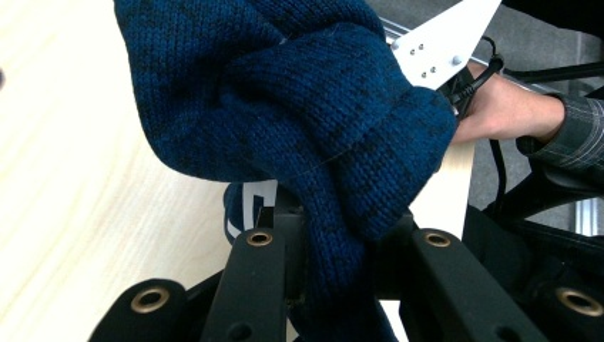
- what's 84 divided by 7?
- 12
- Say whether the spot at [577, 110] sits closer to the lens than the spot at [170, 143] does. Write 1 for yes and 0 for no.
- 0
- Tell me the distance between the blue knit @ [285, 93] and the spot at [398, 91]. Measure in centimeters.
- Around 2.9 cm
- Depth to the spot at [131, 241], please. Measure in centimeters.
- Around 27.7 cm
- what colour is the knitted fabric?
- it's dark blue.
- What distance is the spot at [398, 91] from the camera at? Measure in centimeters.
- Around 8.0 cm
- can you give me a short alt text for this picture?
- a gripper holds up a knitted item over a pale wooden surface while a person's hand rests nearby.
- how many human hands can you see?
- just one
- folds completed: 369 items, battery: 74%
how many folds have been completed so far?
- 369 items have been folded so far.
